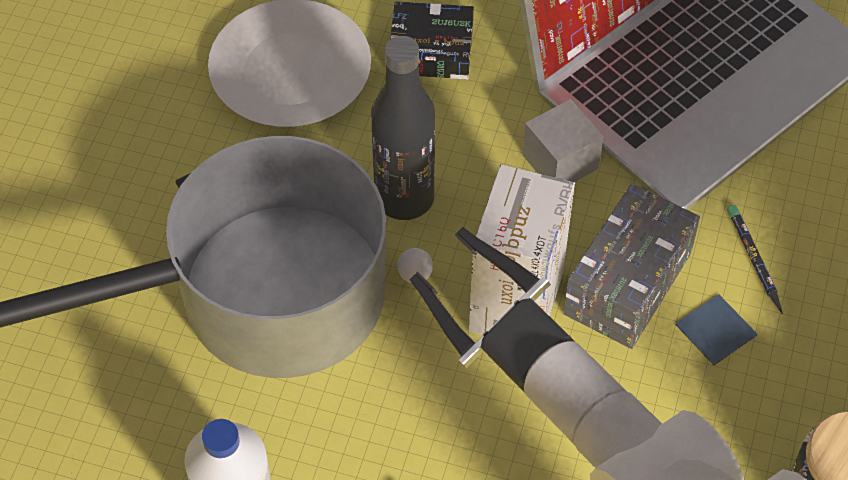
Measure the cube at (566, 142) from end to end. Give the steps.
Physical span ≈ 7.8 cm
Edges: (529, 163), (595, 127)
Apparent span = sqrt((595 - 529)^2 + (163 - 127)^2) = 75 px
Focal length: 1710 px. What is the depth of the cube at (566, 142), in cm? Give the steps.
Distance = focal length * physical span / apparent span = 1710 * 7.8 / 75 = 177.8 cm
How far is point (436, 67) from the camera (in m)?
1.780
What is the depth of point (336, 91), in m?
1.772
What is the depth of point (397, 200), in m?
1.669
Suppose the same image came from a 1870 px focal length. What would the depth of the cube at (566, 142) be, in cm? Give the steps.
Distance = focal length * physical span / apparent span = 1870 * 7.8 / 75 = 194.5 cm
